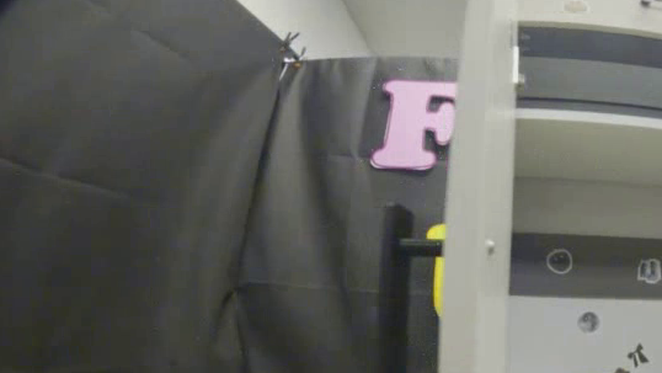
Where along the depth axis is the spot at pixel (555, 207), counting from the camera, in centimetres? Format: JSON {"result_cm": 61.6}
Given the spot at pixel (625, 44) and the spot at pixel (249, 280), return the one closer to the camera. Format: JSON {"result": "spot at pixel (625, 44)"}
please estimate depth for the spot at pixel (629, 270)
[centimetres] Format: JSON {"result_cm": 51.9}
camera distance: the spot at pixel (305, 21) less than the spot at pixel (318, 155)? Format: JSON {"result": false}
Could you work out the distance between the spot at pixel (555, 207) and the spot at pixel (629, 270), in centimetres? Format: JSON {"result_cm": 19.1}
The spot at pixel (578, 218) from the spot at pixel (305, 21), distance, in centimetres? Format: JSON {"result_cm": 223.6}
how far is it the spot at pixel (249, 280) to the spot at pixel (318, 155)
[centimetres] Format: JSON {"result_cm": 46.9}
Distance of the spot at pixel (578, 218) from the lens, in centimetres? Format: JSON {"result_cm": 59.1}
